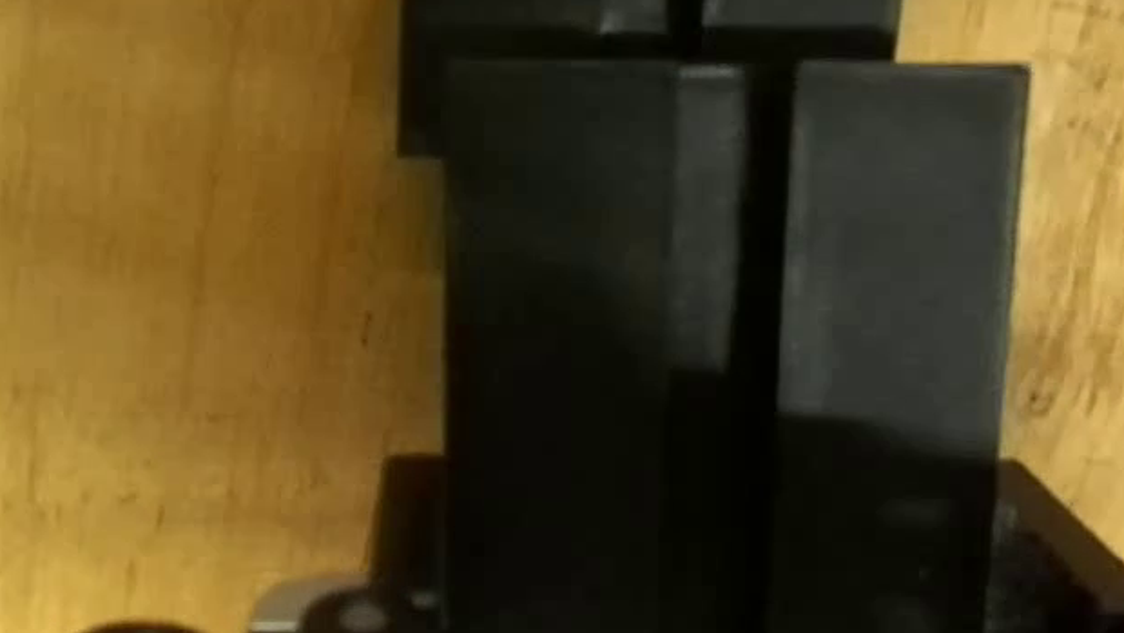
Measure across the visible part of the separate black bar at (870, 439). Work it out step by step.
Actual size: about 2.4 cm
Endpoints: (777, 433), (996, 448)
Size in the image = sqrt((996 - 777)^2 + (448 - 433)^2) = 220 px
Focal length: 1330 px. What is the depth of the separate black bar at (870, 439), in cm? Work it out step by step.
Depth = focal length * actual size / size in the image = 1330 * 2.4 / 220 = 14.5 cm
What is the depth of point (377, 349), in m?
0.193
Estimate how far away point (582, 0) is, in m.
0.153
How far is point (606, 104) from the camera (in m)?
0.140
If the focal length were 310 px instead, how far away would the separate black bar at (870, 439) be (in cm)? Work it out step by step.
Depth = focal length * actual size / size in the image = 310 * 2.4 / 220 = 3.4 cm
